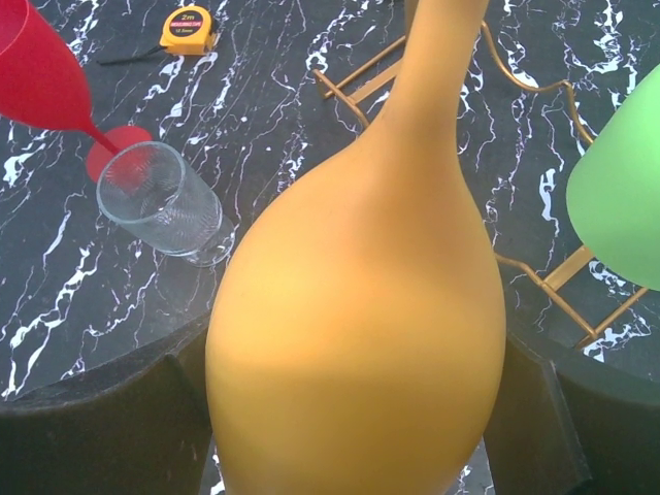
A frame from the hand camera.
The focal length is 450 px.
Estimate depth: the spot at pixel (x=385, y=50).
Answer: 477 mm
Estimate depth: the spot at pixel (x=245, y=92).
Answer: 491 mm
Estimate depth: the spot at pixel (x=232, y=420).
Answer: 93 mm
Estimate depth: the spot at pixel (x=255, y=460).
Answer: 93 mm
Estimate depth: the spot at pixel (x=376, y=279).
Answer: 76 mm
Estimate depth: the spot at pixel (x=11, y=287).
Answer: 453 mm
